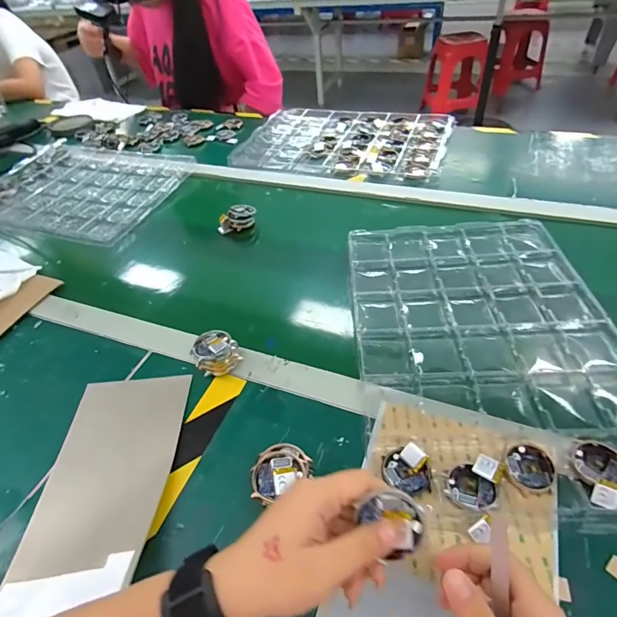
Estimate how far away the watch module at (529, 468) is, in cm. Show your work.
Endpoints: (505, 468), (554, 468)
True size ≈ 4.5 cm
Size in pixels = 554 − 505 = 49 px
Focal length ≈ 410 px
Distance from the camera = focal length × true size / size in pixels = 410 × 4.5 / 49 = 37.7 cm
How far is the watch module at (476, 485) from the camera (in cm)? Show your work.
Endpoints: (447, 475), (502, 474)
True size ≈ 5.0 cm
Size in pixels = √((502 − 447)² + (475 − 474)²) = 55 px
Distance from the camera = focal length × true size / size in pixels = 410 × 5.0 / 55 = 37.3 cm
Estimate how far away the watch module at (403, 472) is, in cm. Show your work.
Endpoints: (411, 441), (411, 496)
True size ≈ 5.1 cm
Size in pixels = 496 − 441 = 55 px
Distance from the camera = focal length × true size / size in pixels = 410 × 5.1 / 55 = 38.0 cm
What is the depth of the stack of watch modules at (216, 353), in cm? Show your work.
Endpoints: (190, 353), (239, 353)
True size ≈ 5.9 cm
Size in pixels = 239 − 190 = 49 px
Distance from the camera = focal length × true size / size in pixels = 410 × 5.9 / 49 = 49.4 cm
